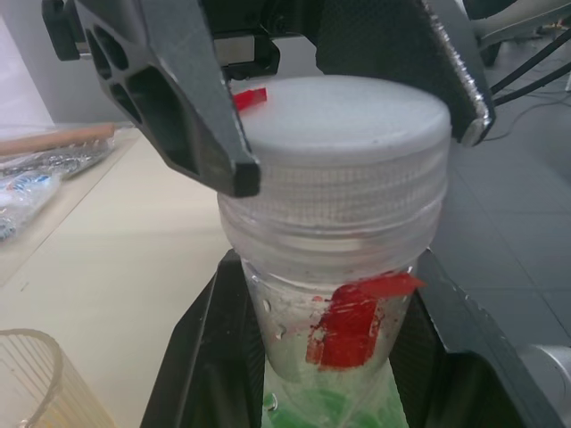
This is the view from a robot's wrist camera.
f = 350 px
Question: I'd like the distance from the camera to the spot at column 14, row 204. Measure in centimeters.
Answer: The camera is 36 centimeters from the spot at column 14, row 204.

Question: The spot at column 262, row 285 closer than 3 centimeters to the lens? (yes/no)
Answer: no

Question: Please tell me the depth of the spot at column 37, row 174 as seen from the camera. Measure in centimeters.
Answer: 41 centimeters or so.

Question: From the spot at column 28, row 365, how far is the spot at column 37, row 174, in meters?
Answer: It's about 0.34 meters.

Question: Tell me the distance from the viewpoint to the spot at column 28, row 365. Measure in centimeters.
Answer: 15 centimeters from the camera.

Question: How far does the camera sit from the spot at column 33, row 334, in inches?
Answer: 6 inches.

